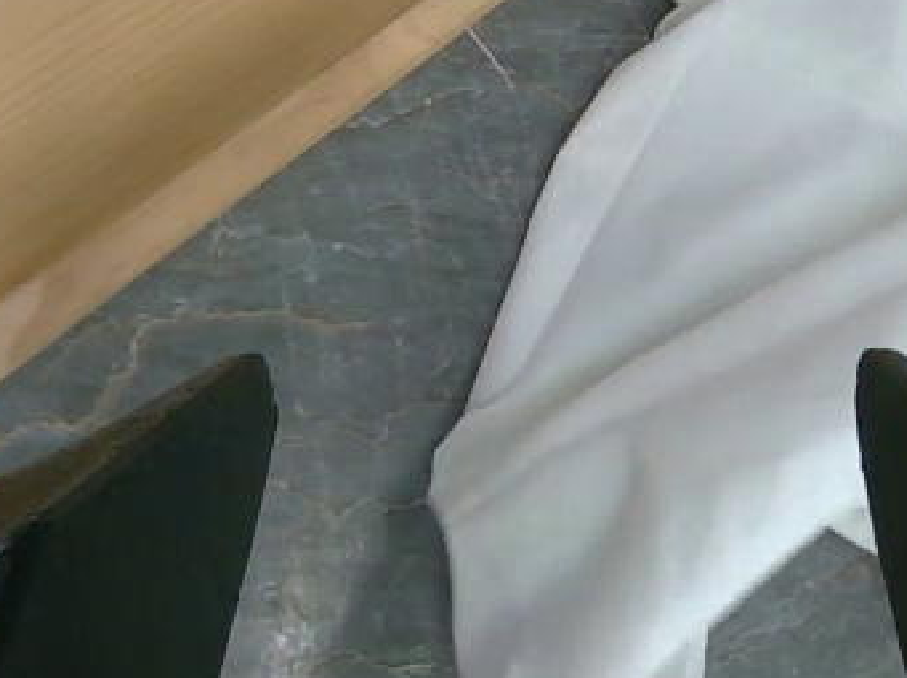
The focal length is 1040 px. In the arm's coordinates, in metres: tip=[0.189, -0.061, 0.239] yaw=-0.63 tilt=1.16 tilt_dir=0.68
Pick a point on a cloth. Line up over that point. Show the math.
Cloth: at (767, 200)
Spot straight below the gripper: (207, 422)
Error right in the picture ~ 0.217 m
Error up in the picture ~ 0.095 m
Picture right, in the arm's axes = (cos(yaw), sin(yaw)) = (cos(-0.63), sin(-0.63)) = (0.808, -0.589)
Picture up, in the arm's axes = (-sin(yaw), cos(yaw)) = (0.589, 0.808)
Move = error right * picture right + error up * picture up = 0.217 * (0.808, -0.589) + 0.095 * (0.589, 0.808) = (0.231, -0.051) m
New position = tip + move = (0.189, -0.061) + (0.231, -0.051) = (0.420, -0.112) m
Length of the move = sqrt(0.231**2 + (-0.051)**2) = 0.237 m
Lined up before the move (within 0.02 m)? 0.237 >= 0.02, so no
